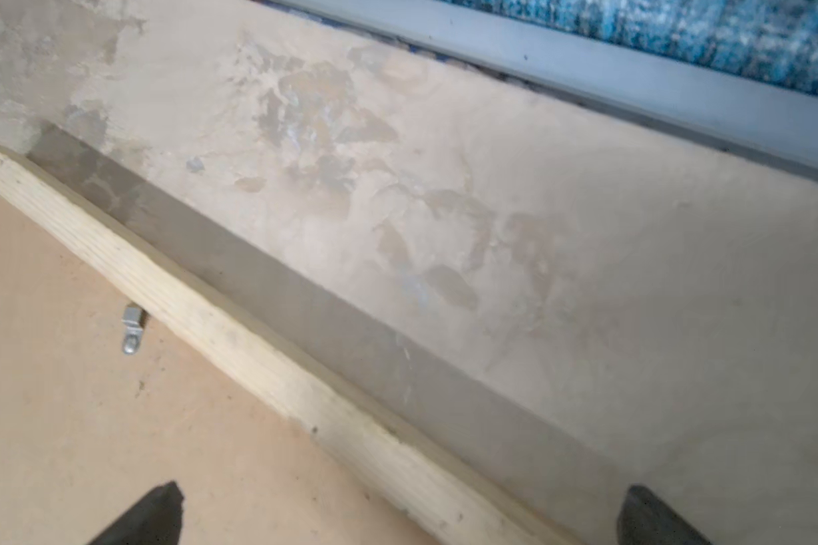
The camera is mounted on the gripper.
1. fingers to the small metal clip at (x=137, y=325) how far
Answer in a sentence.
From the fingertips, the distance to the small metal clip at (x=137, y=325) comes to 13.1 cm.
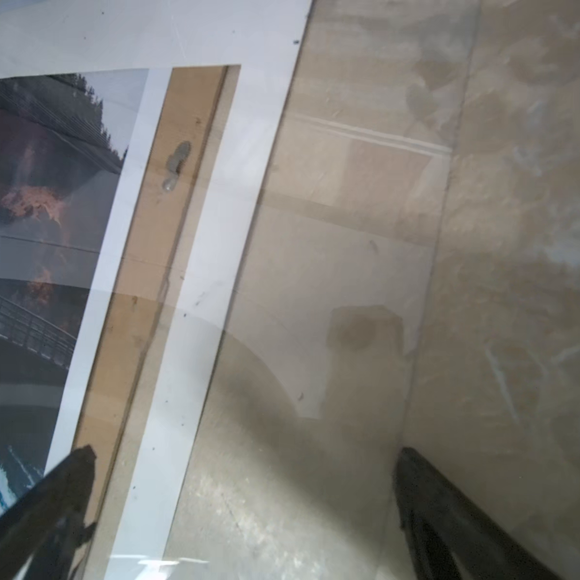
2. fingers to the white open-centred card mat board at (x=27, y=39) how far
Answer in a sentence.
From the fingertips, the distance to the white open-centred card mat board at (x=27, y=39) comes to 29.3 cm.
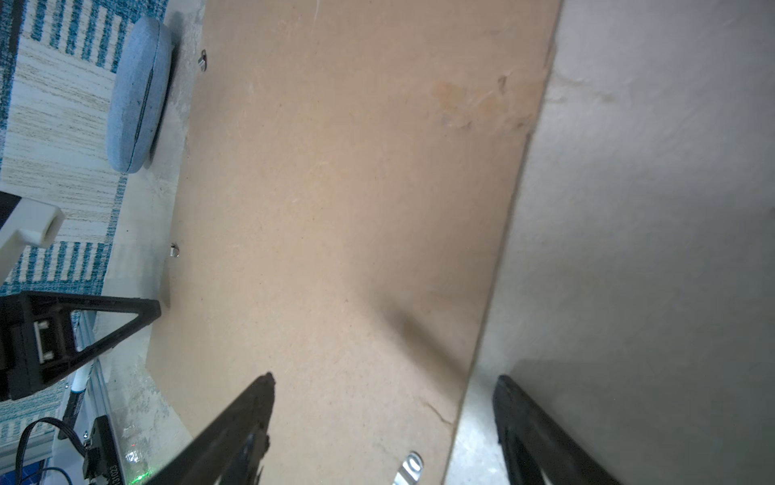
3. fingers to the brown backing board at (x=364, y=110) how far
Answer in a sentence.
From the fingertips, the distance to the brown backing board at (x=364, y=110) comes to 12.2 cm.
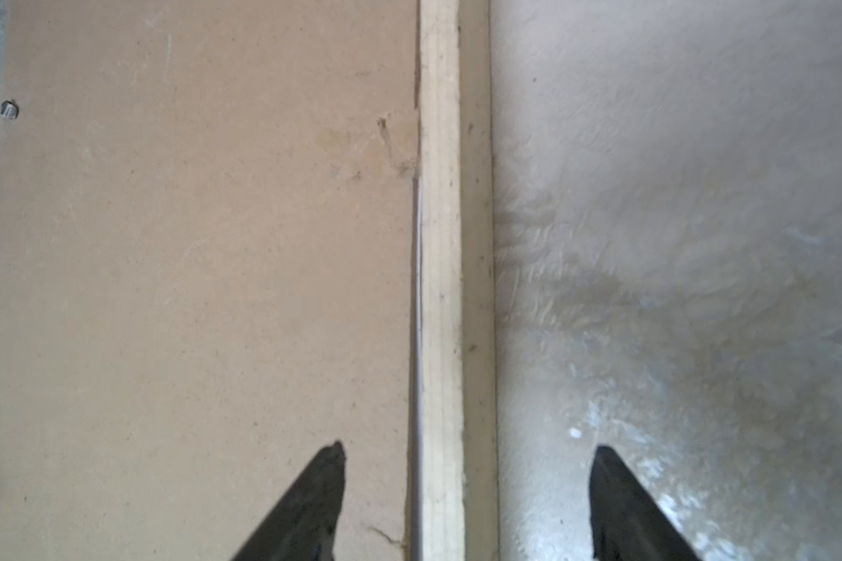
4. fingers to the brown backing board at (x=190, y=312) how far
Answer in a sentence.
From the fingertips, the distance to the brown backing board at (x=190, y=312) comes to 15.2 cm.
